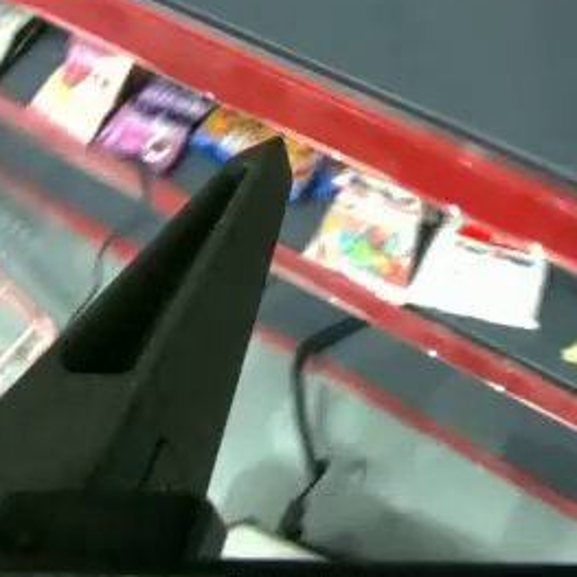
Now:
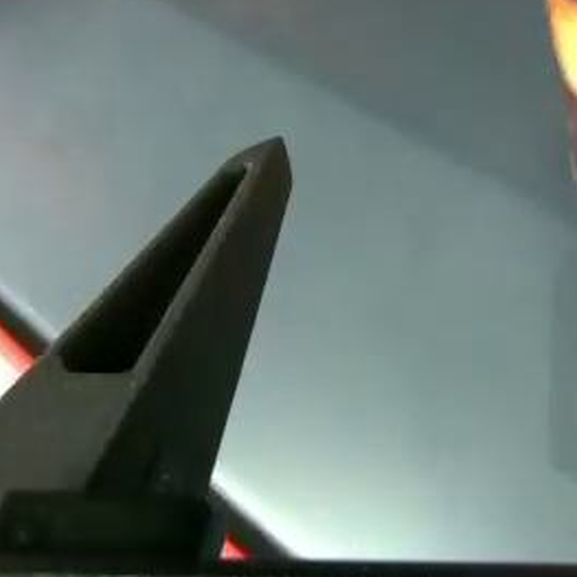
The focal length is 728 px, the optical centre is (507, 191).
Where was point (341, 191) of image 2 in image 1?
out of view
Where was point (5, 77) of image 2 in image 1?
out of view
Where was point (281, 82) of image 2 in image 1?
out of view
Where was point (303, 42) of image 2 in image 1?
out of view
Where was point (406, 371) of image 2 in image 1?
out of view
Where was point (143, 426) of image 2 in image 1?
on the gripper
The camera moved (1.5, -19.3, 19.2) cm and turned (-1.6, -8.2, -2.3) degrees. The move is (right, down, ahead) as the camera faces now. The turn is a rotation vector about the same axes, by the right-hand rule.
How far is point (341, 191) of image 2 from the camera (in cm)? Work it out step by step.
Same point in image 1: out of view, so can't triangulate
Depth ~ 27.0 cm
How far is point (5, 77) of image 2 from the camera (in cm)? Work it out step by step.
Same point in image 1: out of view, so can't triangulate
Depth ~ 32.4 cm
